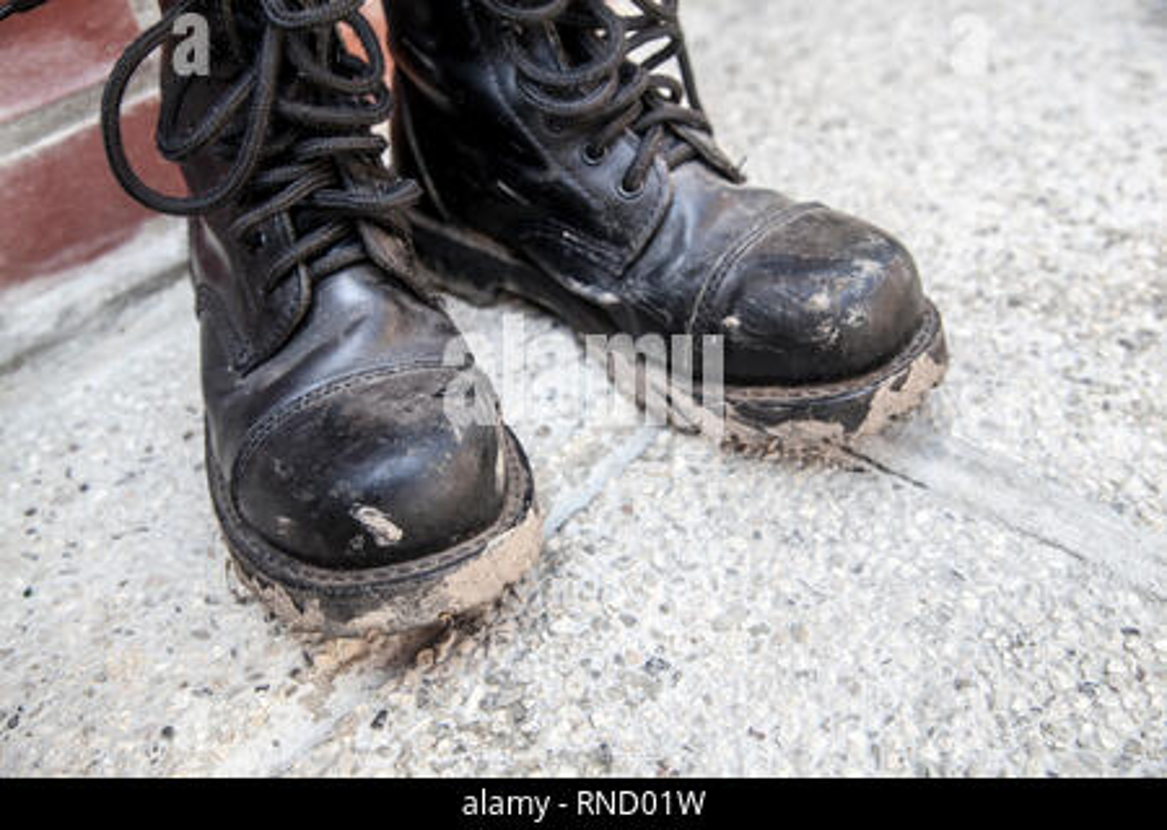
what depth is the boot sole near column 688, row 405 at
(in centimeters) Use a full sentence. The range from the camera to the boot sole near column 688, row 405 is 63.5 centimeters.
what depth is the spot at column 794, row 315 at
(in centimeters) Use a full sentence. The range from the camera to the spot at column 794, row 315 is 59.2 centimeters.
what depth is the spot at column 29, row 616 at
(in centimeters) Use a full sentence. The range from the camera to the spot at column 29, row 616 is 58.9 centimeters.
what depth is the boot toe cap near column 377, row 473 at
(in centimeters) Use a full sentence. The range from the camera to the boot toe cap near column 377, row 473 is 52.8 centimeters.
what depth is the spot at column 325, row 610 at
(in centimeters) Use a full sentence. The range from the camera to the spot at column 325, row 610 is 53.6 centimeters.
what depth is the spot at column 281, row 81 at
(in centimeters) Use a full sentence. The range from the camera to the spot at column 281, row 81 is 56.7 centimeters.
